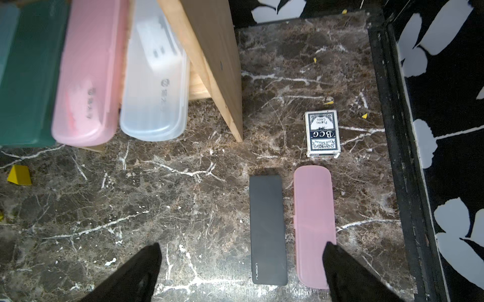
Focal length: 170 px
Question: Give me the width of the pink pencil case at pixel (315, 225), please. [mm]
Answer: 79

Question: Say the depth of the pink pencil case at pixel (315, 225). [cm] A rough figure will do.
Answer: 34

